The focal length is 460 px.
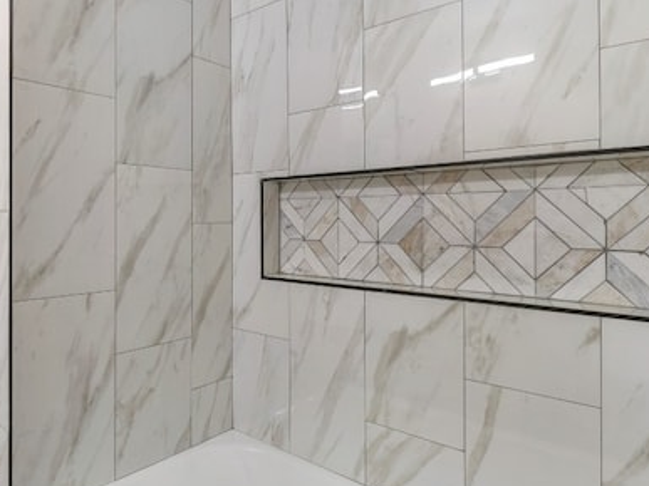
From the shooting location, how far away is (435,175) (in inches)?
57.5

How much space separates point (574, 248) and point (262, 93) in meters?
1.16

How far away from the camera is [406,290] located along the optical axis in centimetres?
141

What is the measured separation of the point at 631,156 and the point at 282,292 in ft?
3.55

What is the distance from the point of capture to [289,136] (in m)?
1.66

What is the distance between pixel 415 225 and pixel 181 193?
820 mm

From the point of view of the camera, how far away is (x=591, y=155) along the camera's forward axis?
1.15 m

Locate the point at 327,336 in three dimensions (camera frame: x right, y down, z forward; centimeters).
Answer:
(0, 32, 158)

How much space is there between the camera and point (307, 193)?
1756mm

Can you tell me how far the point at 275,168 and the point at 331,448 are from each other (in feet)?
3.31

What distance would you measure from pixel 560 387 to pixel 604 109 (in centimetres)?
65

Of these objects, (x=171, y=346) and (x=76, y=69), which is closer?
(x=76, y=69)

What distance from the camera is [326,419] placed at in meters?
1.58

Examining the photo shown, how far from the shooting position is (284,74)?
1669 millimetres

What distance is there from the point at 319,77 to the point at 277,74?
0.20 metres

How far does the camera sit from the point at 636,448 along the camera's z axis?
3.57 ft

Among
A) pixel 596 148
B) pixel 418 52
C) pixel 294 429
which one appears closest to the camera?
pixel 596 148

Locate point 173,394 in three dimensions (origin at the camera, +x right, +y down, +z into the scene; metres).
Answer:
(-0.55, 0.55, 1.60)

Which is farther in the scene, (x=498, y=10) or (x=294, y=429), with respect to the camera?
(x=294, y=429)

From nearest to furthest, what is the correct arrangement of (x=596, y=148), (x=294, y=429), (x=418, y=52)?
(x=596, y=148) < (x=418, y=52) < (x=294, y=429)

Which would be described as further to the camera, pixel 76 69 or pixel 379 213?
pixel 379 213

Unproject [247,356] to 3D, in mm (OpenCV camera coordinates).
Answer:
(-315, 450, 1785)

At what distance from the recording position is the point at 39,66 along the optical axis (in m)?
1.21
